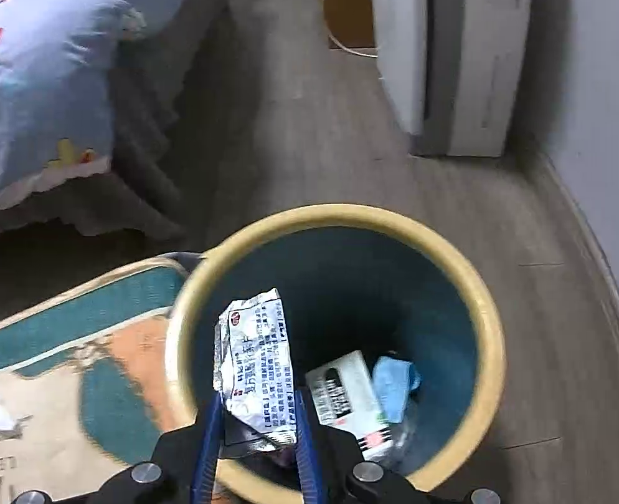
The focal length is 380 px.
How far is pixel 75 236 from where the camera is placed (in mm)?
752

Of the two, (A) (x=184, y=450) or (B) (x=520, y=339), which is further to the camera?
(B) (x=520, y=339)

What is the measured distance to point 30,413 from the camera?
0.272 metres

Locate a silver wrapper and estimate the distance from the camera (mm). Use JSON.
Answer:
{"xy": [256, 363], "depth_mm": 120}

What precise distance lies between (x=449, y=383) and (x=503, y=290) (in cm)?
33.4

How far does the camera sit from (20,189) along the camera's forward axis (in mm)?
424

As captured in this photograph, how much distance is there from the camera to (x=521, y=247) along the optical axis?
64.0 cm

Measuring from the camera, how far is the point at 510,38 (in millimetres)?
572

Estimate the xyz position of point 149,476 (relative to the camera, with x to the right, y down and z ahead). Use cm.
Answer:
(-3.3, 4.7, 6.6)

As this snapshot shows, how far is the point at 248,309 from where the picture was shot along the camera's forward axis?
0.134 metres

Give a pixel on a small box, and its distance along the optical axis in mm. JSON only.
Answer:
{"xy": [347, 394], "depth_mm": 394}

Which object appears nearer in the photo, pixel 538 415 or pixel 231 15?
pixel 538 415

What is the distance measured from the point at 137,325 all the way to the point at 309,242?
17.8 centimetres

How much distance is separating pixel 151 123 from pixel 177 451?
681 mm

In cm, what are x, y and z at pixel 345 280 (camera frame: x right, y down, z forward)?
(3.7, 2.8, 38.9)

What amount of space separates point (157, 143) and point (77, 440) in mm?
553

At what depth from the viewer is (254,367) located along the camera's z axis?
119 millimetres

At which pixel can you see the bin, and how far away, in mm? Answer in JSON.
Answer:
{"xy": [490, 332], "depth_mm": 264}

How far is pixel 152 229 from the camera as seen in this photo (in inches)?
25.11

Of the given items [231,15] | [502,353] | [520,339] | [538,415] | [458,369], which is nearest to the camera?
[502,353]
